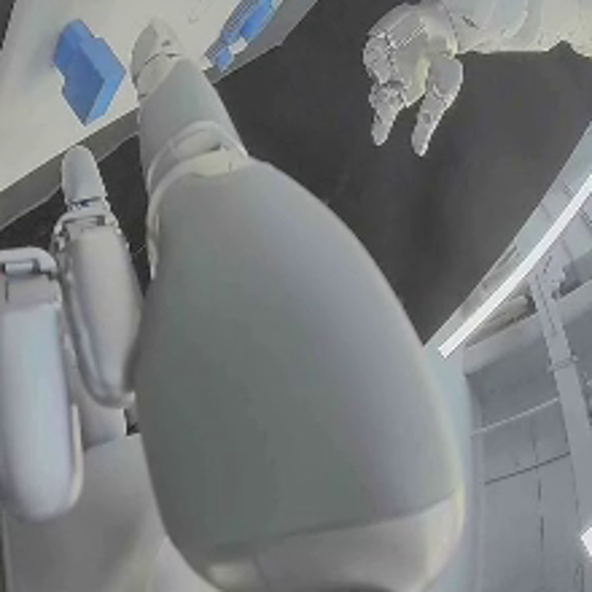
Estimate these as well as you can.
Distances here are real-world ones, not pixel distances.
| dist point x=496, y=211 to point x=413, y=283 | 40 cm. |
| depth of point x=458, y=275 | 139 cm. |
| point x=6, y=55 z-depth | 7 cm. |
